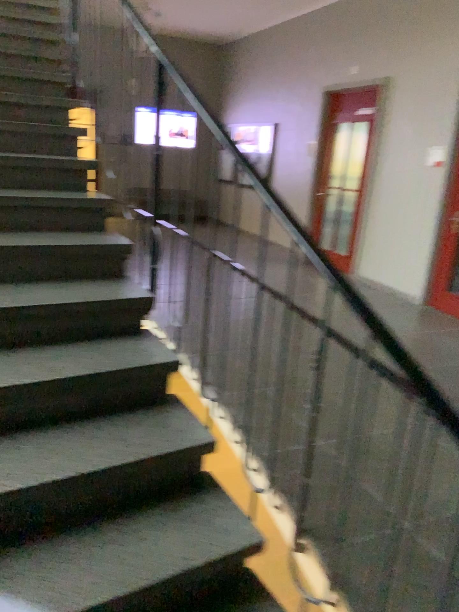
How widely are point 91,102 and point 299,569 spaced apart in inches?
105

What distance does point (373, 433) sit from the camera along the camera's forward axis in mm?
2842

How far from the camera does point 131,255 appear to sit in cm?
233

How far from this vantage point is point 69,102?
3031 millimetres

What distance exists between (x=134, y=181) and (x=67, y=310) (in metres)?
0.78

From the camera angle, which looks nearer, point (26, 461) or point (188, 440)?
point (26, 461)

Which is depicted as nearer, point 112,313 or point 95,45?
point 112,313

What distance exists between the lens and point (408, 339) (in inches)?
173

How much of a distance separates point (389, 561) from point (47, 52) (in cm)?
354

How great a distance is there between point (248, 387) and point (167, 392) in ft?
4.23

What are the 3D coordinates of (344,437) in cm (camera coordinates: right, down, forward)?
(64, 77, 282)

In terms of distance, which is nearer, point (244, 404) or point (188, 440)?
point (188, 440)

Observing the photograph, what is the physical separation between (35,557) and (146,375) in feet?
2.16

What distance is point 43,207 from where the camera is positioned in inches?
91.9

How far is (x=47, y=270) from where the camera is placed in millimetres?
2096

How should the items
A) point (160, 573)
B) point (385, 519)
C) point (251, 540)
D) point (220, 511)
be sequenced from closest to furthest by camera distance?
point (160, 573) → point (251, 540) → point (220, 511) → point (385, 519)

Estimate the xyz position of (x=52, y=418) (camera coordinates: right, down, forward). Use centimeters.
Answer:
(-58, 39, 167)

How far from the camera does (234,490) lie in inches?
62.9

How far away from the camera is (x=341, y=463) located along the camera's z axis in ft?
8.52

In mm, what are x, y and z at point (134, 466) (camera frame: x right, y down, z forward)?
(-283, 498, 1511)

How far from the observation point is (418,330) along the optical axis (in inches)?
178

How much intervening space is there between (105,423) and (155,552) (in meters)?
0.48

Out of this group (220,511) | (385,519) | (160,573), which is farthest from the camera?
(385,519)
